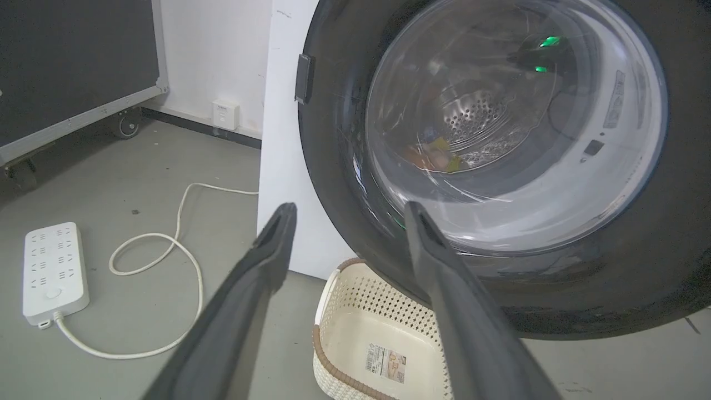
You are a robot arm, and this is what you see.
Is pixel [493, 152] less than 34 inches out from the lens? Yes
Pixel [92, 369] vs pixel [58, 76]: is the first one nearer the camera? Yes
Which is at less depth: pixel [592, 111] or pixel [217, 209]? pixel [592, 111]
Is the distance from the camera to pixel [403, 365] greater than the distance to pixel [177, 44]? No
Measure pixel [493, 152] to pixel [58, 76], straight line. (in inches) 39.6
